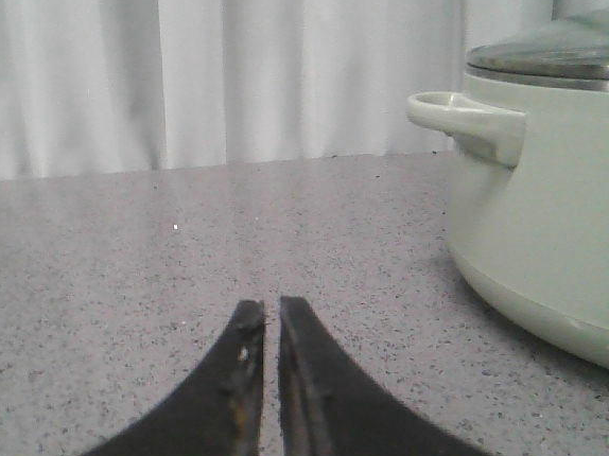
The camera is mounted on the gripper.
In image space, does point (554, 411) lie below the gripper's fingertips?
yes
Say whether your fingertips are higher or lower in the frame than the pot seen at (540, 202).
lower
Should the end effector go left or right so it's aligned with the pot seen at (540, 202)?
right
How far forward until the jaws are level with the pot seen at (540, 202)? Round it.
5 inches
